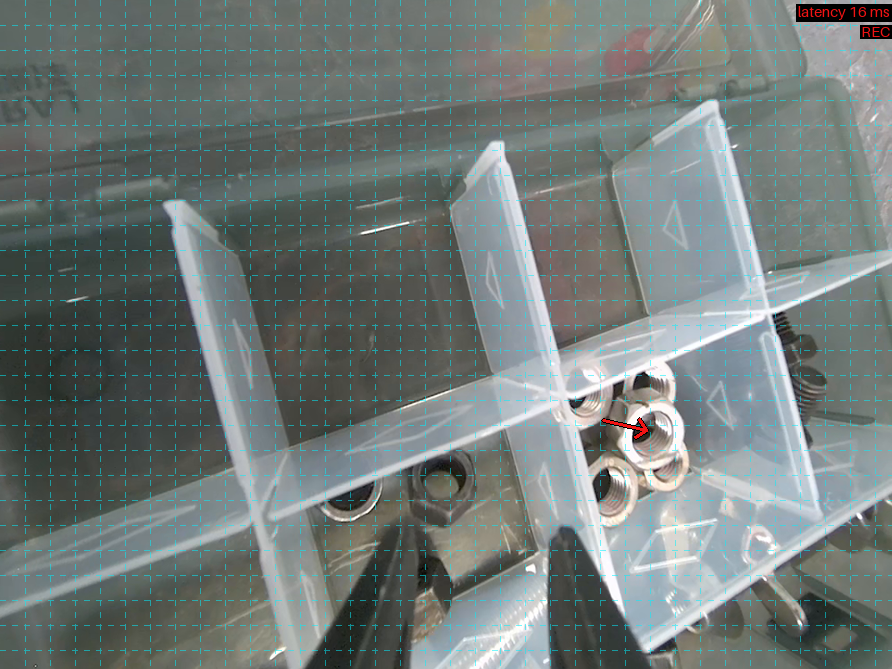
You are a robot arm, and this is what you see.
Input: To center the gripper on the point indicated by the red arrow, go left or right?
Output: right
